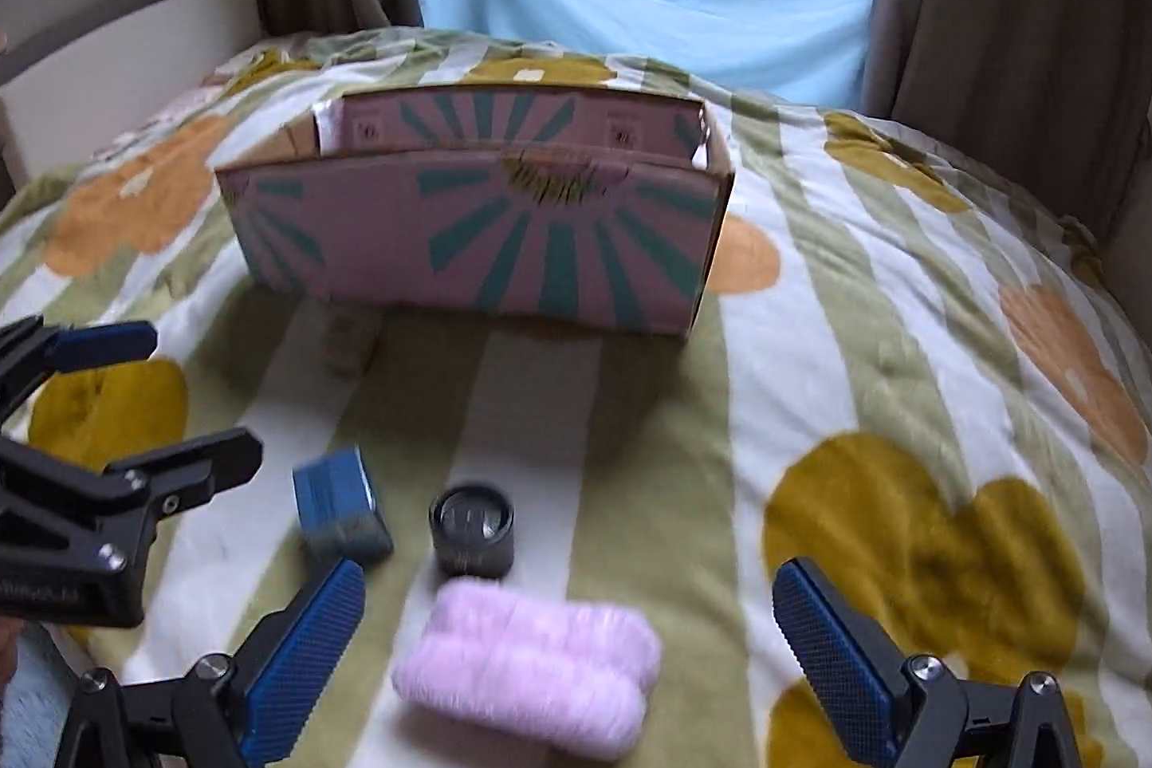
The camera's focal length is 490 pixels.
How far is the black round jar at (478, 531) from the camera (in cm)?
19.7
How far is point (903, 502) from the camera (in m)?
0.195
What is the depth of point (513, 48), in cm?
67.0
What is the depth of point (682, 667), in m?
0.162
